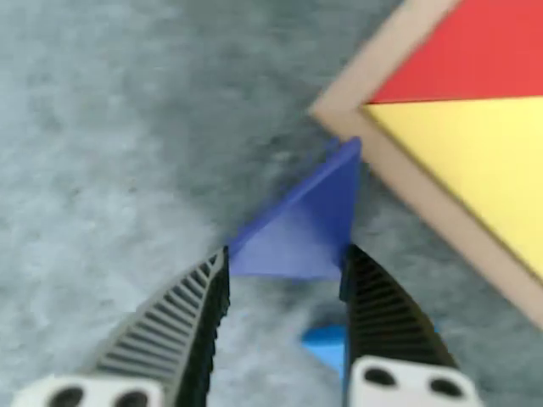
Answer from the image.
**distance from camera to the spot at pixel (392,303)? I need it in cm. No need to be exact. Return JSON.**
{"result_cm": 10}

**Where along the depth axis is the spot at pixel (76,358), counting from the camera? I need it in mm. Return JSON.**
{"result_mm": 148}

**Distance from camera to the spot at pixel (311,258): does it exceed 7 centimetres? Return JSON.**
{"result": true}

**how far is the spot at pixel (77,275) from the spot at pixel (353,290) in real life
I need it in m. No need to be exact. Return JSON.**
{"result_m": 0.10}

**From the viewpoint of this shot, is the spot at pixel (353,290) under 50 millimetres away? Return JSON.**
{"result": false}

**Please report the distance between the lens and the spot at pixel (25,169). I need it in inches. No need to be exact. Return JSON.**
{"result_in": 5}

